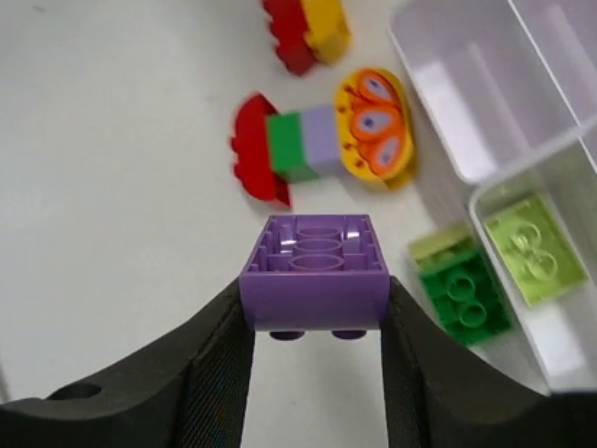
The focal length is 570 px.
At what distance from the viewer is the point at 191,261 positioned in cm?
35.1

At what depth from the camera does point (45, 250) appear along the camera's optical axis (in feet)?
1.259

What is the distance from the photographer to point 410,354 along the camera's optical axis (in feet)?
0.302

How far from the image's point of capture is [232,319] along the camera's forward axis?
11.4 cm

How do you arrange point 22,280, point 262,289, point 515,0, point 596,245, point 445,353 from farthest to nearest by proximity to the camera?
point 22,280, point 515,0, point 596,245, point 262,289, point 445,353

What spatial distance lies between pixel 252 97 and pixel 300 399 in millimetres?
171

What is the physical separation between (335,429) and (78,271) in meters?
0.191

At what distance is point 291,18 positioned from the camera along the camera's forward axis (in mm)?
324

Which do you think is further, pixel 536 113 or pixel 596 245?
pixel 536 113

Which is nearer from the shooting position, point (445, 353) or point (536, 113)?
point (445, 353)

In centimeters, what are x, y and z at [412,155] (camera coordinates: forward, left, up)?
(29.5, -6.0, 3.6)

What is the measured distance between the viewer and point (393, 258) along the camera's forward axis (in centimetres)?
31.5

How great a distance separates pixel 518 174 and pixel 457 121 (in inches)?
3.61

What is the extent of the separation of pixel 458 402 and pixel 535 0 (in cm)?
28.4

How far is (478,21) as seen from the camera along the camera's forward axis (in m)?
0.290

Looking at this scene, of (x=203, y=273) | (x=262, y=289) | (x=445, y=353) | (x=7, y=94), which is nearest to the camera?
(x=445, y=353)

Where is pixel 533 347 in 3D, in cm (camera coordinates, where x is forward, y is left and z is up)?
(24.0, -10.3, -5.4)

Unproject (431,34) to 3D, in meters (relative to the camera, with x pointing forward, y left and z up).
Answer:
(0.288, -0.069, 0.098)

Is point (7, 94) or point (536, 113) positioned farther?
point (7, 94)

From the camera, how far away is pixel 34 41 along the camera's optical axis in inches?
16.41

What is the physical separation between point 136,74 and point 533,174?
0.268m

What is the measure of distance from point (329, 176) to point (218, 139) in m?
0.078

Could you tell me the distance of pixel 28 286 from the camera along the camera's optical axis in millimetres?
383
